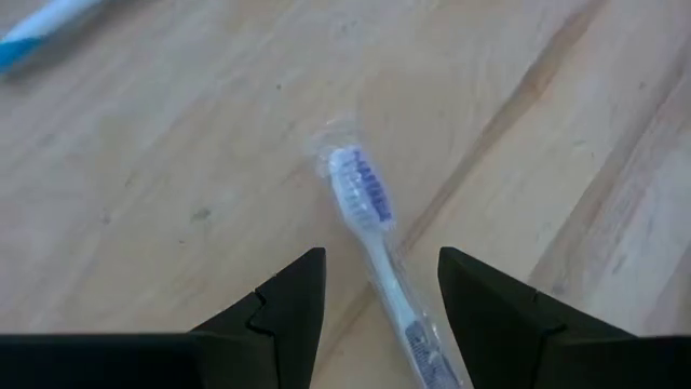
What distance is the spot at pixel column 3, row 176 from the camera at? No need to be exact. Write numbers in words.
one hundred twenty-one millimetres
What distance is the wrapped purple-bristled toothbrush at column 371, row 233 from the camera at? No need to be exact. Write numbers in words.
one hundred twenty-six millimetres
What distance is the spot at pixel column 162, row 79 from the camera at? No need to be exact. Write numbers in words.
one hundred thirty millimetres
